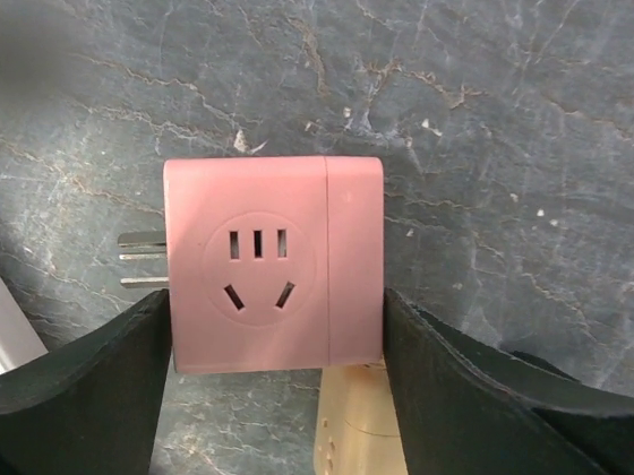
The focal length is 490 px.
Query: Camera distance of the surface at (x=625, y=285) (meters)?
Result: 0.216 meters
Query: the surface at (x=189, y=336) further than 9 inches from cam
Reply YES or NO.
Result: NO
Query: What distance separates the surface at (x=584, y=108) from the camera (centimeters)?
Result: 20.4 centimeters
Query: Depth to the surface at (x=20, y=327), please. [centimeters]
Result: 16.7 centimeters
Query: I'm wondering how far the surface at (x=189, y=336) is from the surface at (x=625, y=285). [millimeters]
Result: 187 millimeters
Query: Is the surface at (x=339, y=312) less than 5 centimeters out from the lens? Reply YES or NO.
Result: NO
